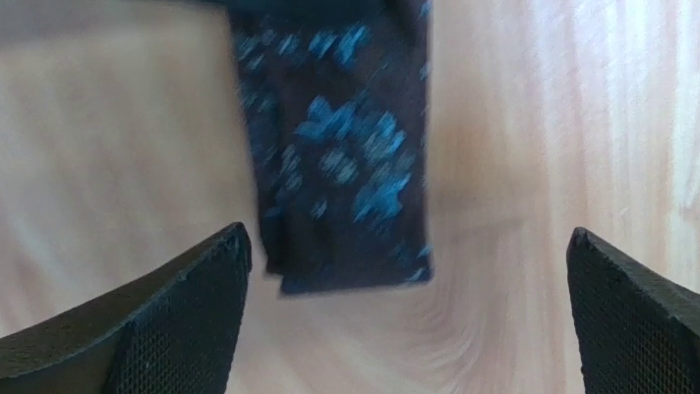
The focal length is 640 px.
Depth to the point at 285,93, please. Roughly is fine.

Depth: 5 inches.

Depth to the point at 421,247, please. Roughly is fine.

Depth: 6 inches.

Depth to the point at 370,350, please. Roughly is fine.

Depth: 7 inches.

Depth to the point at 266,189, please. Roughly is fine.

Depth: 6 inches.

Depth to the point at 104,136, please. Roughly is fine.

Depth: 6 inches.

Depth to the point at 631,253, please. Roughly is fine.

Depth: 7 inches.

